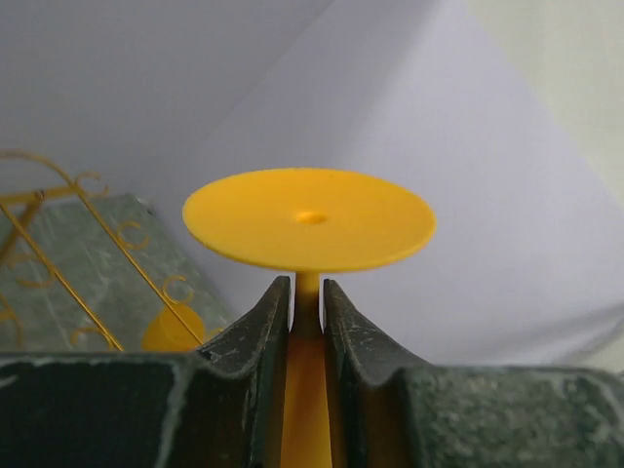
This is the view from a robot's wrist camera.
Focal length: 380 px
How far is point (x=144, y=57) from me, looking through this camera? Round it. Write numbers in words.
sixty-one centimetres
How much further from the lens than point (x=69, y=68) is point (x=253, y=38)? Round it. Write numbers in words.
twenty-two centimetres
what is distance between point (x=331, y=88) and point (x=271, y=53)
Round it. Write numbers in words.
fifteen centimetres
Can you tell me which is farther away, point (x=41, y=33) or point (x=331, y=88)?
point (x=331, y=88)
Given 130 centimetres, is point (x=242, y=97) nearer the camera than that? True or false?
true
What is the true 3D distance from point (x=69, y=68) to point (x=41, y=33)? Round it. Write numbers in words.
seven centimetres
